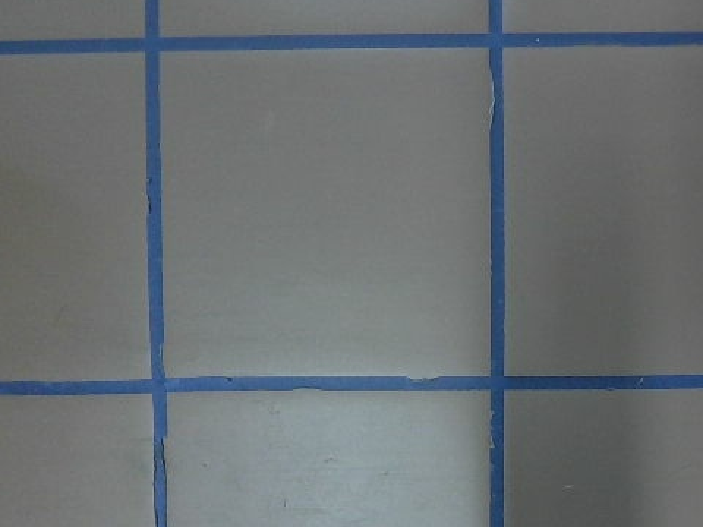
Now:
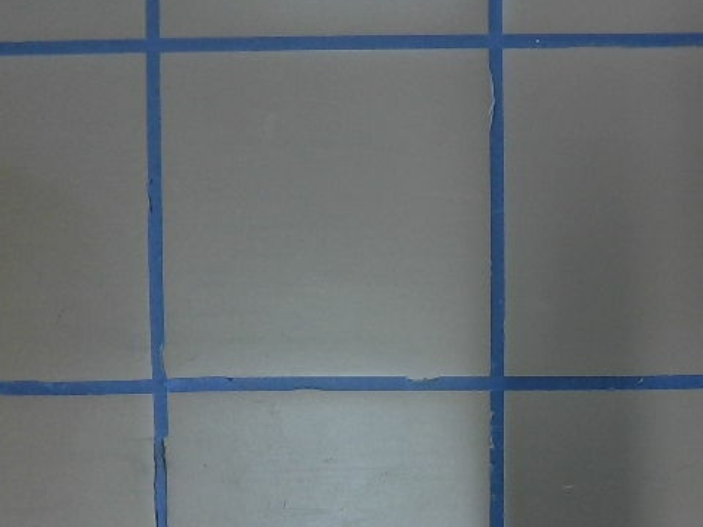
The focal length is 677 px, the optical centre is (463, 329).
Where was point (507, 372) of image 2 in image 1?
[507, 372]
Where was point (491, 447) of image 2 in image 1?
[491, 447]
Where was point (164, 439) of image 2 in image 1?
[164, 439]
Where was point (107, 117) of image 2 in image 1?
[106, 117]
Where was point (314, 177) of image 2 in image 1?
[313, 177]
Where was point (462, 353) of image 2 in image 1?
[462, 353]
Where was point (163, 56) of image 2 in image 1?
[162, 55]
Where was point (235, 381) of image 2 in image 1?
[234, 381]
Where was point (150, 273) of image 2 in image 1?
[149, 272]
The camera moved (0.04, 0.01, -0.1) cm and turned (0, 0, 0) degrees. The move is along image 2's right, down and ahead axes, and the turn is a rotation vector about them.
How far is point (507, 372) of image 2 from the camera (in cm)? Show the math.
In image 1: (507, 372)
Lens distortion: small
Corrected for the turn = (507, 372) rotated by (0, 0, 0) degrees = (507, 372)
Parallax in x = 507 - 507 = 0 px, too small to triangulate
Depth ≈ 47.1 cm
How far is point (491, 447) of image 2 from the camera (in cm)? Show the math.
In image 1: (491, 447)
Lens distortion: small
Corrected for the turn = (491, 447) rotated by (0, 0, 0) degrees = (491, 447)
Parallax in x = 491 - 491 = 0 px, too small to triangulate
Depth ≈ 47.3 cm
